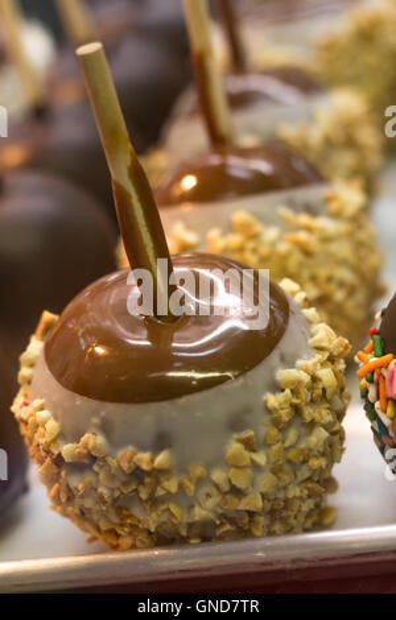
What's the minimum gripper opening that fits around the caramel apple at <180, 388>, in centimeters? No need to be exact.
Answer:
9 centimeters
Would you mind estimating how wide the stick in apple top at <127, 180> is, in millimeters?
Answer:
8 millimeters
